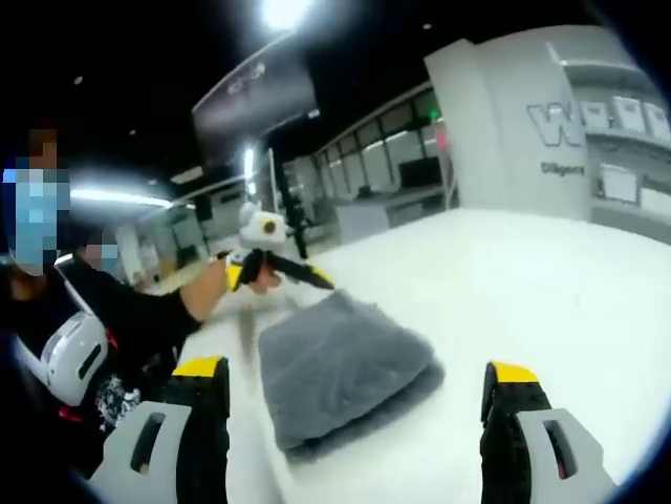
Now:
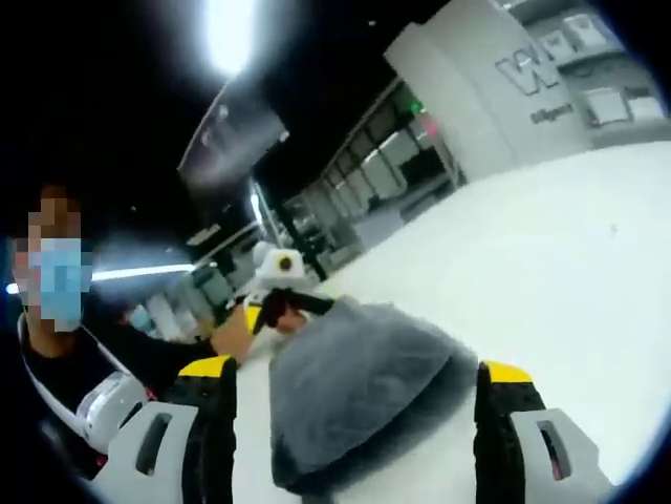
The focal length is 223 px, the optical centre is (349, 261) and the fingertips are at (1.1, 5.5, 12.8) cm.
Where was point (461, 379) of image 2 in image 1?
[435, 379]
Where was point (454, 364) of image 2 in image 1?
[432, 367]
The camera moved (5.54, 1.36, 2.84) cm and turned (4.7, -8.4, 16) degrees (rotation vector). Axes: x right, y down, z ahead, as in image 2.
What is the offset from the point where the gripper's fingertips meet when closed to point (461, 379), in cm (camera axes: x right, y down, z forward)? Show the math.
Match in image 1: (435, 379)
Lens distortion: too large to triangulate
Depth ~ 13.4 cm
Right of the camera ~ 8.3 cm
Down from the camera ~ 8.8 cm
Offset = (right, down, depth) - fingertips = (8.3, 8.8, 13.4) - (1.1, 5.5, 12.8) = (7.2, 3.3, 0.6) cm
Between the fingers? no
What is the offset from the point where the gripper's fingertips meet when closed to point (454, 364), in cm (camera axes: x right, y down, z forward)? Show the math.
Match in image 1: (432, 367)
Lens distortion: significant, but it mostly cancels in the depth
Corrected for the turn = (432, 367) rotated by (-4.7, 8.4, -16) degrees = (509, 364)
Disparity in x = 509 - 454 = 55 px
Pixels from centre = 509 - 349 = 160 px
Depth = (focal length * move right - pixels from centre * move ahead) / disparity = (223 * 5.54 - 160 * 2.84) / 55 = (1235.42 - 454.4) / 55 = 781.02 / 55 = 14.2 cm
Right of the camera ~ 7.8 cm
Down from the camera ~ 7.7 cm
Offset = (right, down, depth) - fingertips = (7.8, 7.7, 14.2) - (1.1, 5.5, 12.8) = (6.7, 2.2, 1.4) cm
Between the fingers? no
